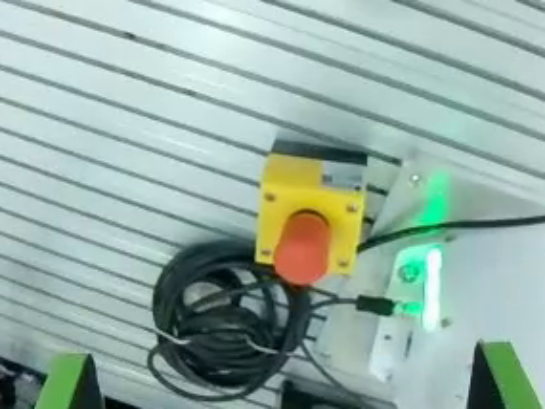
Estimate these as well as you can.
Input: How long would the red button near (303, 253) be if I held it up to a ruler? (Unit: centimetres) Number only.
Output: 5.0
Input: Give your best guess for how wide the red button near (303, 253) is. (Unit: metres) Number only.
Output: 0.035
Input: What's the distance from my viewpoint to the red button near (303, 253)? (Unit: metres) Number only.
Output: 0.454
